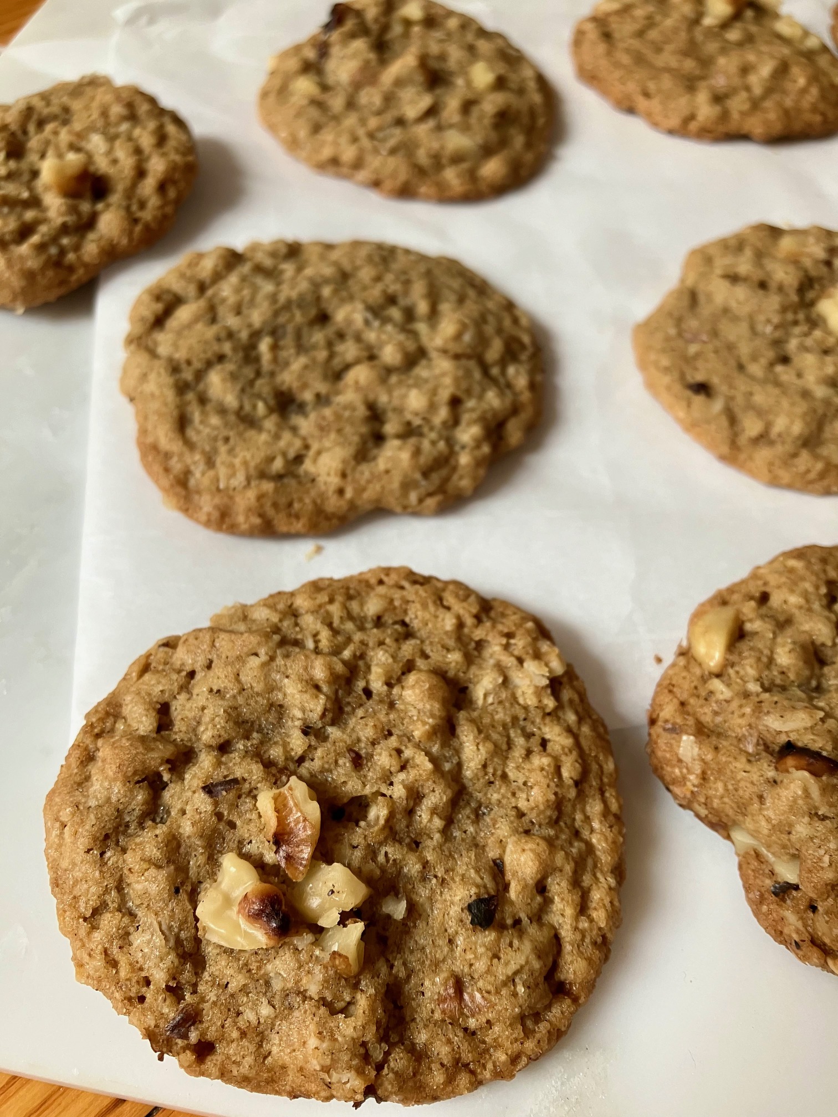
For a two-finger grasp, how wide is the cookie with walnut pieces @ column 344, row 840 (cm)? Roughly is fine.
My estimate is 8 cm.
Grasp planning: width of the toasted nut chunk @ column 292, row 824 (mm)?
I'd estimate 7 mm.
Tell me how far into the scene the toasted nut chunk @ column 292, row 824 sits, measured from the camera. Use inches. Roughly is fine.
Maybe 7 in.
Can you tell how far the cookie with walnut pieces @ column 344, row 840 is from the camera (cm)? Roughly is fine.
Approximately 19 cm.
